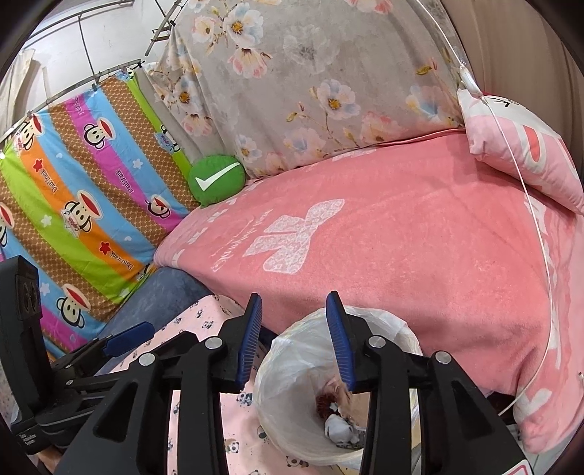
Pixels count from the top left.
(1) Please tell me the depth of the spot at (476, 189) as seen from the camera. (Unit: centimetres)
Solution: 34.5 centimetres
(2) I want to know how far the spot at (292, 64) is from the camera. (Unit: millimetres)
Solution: 652 millimetres
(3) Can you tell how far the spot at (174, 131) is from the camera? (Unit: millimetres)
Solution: 1080 millimetres
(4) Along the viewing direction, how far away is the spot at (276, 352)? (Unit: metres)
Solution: 0.344 metres
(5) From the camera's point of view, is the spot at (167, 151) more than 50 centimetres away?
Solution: Yes
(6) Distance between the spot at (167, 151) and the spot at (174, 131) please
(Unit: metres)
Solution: 0.131 metres
